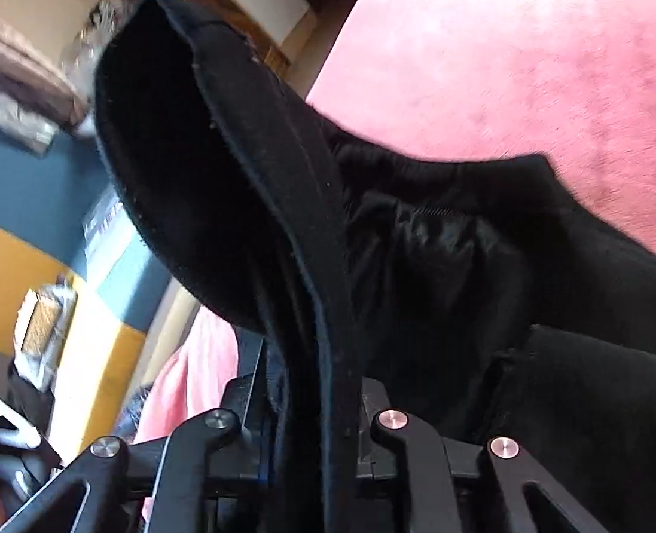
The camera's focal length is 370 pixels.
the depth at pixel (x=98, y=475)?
0.054 meters
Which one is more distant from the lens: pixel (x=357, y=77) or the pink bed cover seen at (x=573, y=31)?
pixel (x=357, y=77)
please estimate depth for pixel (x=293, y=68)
1.257 meters
